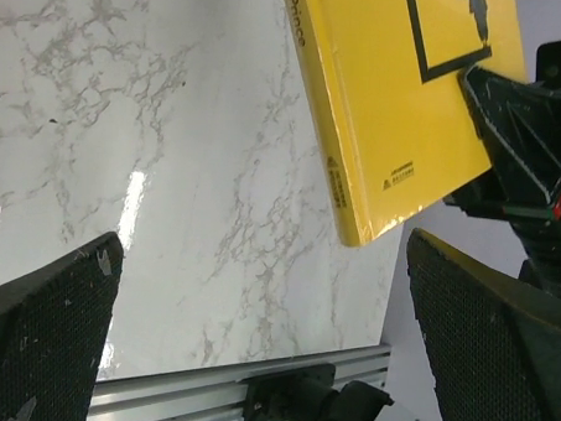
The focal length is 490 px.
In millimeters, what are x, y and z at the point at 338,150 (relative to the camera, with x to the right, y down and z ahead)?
(23, -24, 193)

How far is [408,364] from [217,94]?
66.3 cm

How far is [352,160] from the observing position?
19.6cm

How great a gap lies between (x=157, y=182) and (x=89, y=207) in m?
0.075

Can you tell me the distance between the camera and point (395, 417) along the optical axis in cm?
59.6

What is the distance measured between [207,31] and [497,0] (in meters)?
0.319

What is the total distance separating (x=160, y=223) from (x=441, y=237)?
0.600 meters

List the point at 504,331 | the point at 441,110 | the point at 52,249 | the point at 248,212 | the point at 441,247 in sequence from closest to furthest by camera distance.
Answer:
the point at 504,331 → the point at 441,247 → the point at 441,110 → the point at 52,249 → the point at 248,212

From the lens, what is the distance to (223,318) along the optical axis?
23.13 inches

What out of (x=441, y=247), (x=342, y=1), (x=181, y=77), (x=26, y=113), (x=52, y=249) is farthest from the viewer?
(x=181, y=77)

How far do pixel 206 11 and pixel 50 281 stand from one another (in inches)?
17.67

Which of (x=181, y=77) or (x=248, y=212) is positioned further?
(x=248, y=212)

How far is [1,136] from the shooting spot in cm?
36.4

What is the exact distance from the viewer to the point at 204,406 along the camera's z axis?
58.6 cm

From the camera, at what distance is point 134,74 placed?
442 mm

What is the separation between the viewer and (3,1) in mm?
348

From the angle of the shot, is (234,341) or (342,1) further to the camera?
(234,341)

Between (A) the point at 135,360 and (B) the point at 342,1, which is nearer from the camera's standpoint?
(B) the point at 342,1

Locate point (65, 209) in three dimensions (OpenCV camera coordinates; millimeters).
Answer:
(-187, -1, 414)

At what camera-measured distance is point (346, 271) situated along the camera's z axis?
30.93 inches

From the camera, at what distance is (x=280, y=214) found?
63.8 centimetres

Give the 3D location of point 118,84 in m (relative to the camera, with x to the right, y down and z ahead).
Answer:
(-0.148, -0.115, 0.432)

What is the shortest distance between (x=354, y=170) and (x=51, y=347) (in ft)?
0.428
